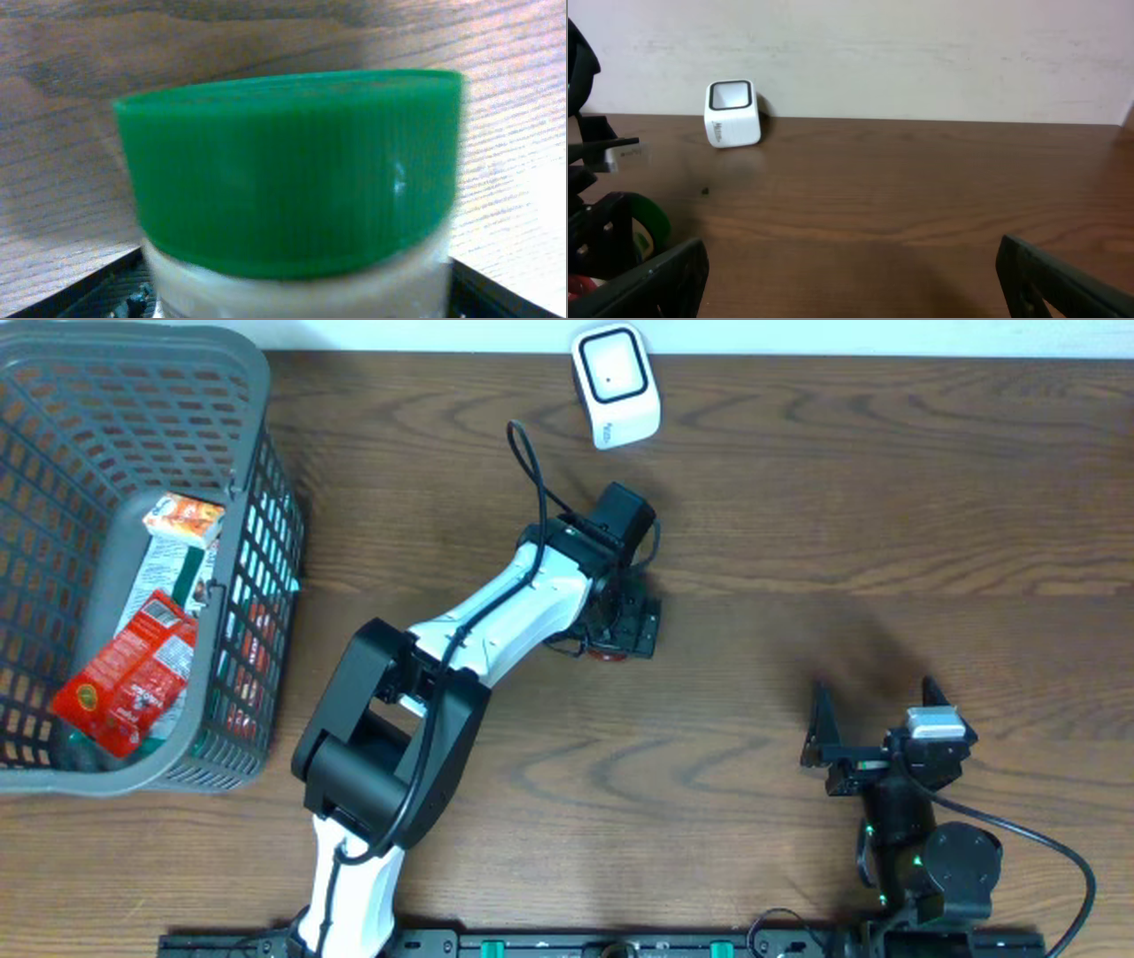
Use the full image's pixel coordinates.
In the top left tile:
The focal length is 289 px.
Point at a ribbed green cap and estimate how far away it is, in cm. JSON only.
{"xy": [292, 168], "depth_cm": 8.4}
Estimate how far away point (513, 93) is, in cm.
11.0
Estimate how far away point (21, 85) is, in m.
0.079
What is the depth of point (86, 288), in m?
0.066
